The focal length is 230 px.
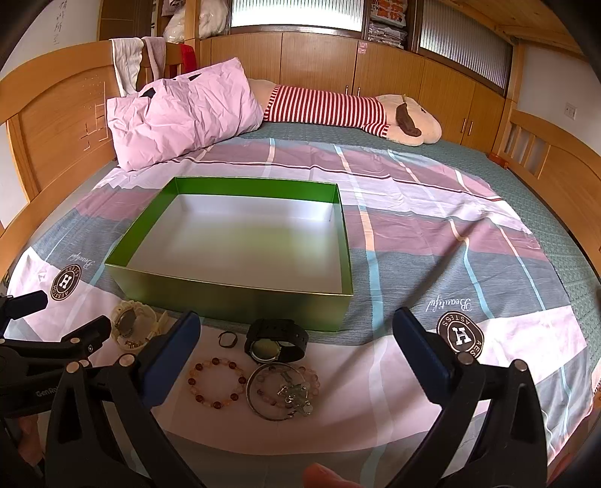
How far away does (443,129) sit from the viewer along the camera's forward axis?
41.41 inches

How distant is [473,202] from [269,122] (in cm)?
83.4

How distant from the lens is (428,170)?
0.623m

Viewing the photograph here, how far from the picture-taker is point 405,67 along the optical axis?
2.799 ft

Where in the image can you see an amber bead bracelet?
(217, 383)

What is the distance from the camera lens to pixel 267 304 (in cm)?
21.1

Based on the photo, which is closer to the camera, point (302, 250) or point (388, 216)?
point (302, 250)

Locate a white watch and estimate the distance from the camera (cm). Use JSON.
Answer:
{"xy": [130, 323], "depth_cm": 20.2}

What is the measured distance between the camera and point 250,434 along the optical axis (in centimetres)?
15.6

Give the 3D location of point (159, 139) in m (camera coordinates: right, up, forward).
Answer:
(-0.392, 0.301, 0.528)

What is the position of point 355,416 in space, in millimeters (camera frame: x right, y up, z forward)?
(56, -165, 172)

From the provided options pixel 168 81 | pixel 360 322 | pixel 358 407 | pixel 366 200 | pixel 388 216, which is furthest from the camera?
pixel 168 81

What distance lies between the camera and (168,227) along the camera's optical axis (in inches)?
13.38

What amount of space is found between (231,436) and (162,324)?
147 millimetres

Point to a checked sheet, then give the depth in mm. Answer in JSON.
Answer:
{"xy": [432, 225], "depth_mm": 403}

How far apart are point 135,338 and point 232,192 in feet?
0.858

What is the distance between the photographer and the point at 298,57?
883 mm

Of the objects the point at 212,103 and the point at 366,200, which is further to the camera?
the point at 212,103

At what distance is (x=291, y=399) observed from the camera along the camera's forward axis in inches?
6.96

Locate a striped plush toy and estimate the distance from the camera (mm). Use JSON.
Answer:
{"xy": [338, 109], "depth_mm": 863}

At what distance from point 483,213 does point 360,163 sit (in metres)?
0.375

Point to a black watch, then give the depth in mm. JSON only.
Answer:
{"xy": [276, 340], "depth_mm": 182}

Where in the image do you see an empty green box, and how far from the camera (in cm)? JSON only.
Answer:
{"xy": [233, 302], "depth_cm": 21.3}
